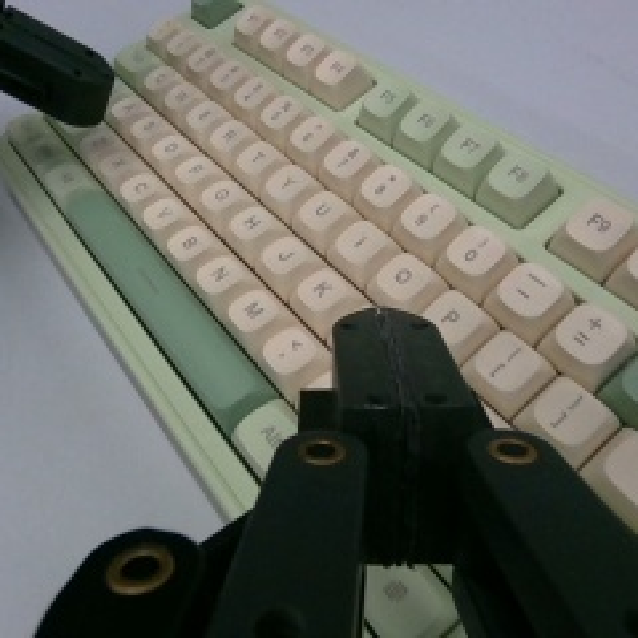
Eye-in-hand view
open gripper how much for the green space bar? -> 1.7 cm
